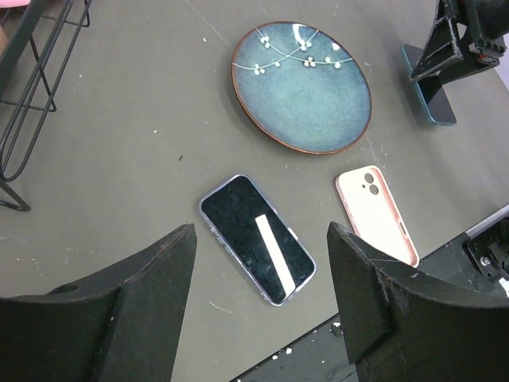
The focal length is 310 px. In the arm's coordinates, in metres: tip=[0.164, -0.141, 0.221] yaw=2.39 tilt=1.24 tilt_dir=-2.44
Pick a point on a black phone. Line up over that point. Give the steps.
Black phone: at (262, 247)
Going straight down, the gripper lands at: (201, 272)
Error right in the picture ≈ 0.065 m
Error up in the picture ≈ 0.028 m
Picture right, in the arm's axes = (cos(yaw), sin(yaw)) = (cos(2.39), sin(2.39)) = (-0.731, 0.683)
Picture up, in the arm's axes = (-sin(yaw), cos(yaw)) = (-0.683, -0.731)
Move = error right * picture right + error up * picture up = 0.065 * (-0.731, 0.683) + 0.028 * (-0.683, -0.731) = (-0.067, 0.024) m
Goal = tip + move = (0.164, -0.141) + (-0.067, 0.024) = (0.097, -0.117) m
Distance to move = sqrt((-0.067)^2 + 0.024^2) = 0.071 m
Lined up before the move (within 0.02 m)? 0.071 >= 0.02, so no
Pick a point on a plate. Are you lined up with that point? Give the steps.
Plate: at (306, 95)
Going straight down, the gripper lands at: (201, 272)
Error right in the picture ≈ 0.131 m
Error up in the picture ≈ 0.247 m
Picture right, in the arm's axes = (cos(yaw), sin(yaw)) = (cos(2.39), sin(2.39)) = (-0.731, 0.683)
Picture up, in the arm's axes = (-sin(yaw), cos(yaw)) = (-0.683, -0.731)
Move = error right * picture right + error up * picture up = 0.131 * (-0.731, 0.683) + 0.247 * (-0.683, -0.731) = (-0.264, -0.091) m
Goal = tip + move = (0.164, -0.141) + (-0.264, -0.091) = (-0.100, -0.232) m
Distance to move = sqrt((-0.264)^2 + (-0.091)^2) = 0.279 m
Lined up (within 0.02 m)? 0.279 >= 0.02, so no
